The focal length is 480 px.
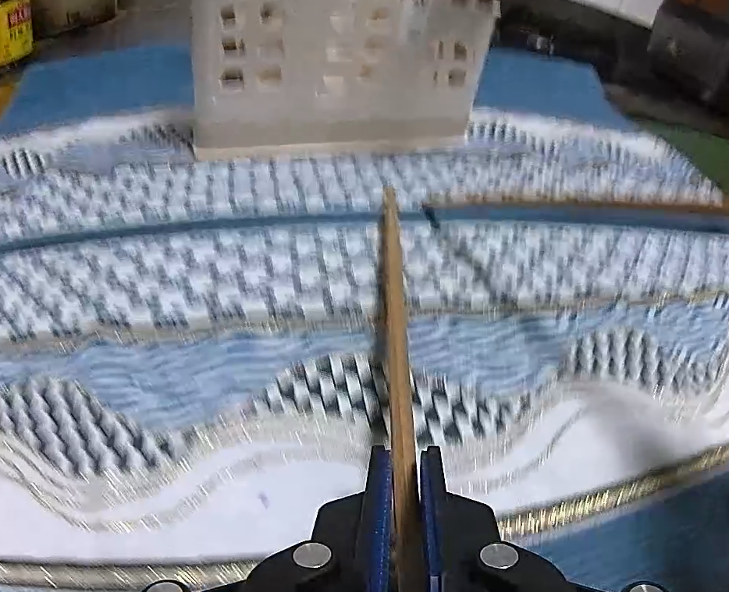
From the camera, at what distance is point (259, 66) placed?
254 mm

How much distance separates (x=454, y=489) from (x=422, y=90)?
9.69 inches

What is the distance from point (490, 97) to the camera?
42.3 centimetres

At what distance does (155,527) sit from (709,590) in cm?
19.8

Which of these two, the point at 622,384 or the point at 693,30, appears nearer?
the point at 622,384

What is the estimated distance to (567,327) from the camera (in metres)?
0.212

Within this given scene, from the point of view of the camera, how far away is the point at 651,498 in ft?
0.489

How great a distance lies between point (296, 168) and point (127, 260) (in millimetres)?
116

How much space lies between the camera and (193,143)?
0.287 m

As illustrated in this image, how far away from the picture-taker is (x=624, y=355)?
20.2 centimetres

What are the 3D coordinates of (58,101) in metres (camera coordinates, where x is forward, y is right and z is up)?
(0.357, -0.288, 0.186)

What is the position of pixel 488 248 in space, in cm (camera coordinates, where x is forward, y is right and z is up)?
(24.8, 6.5, 2.6)

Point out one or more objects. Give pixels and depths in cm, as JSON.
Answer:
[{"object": "white holder", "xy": [332, 46], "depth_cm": 25.5}, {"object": "patterned cloth", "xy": [168, 303], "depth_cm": 19.6}]

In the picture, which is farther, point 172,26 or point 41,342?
point 172,26

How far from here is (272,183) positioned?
26.6 cm

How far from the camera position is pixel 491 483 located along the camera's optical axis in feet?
0.496

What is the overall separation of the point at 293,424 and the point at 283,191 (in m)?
0.143

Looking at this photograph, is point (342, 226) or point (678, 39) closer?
point (342, 226)
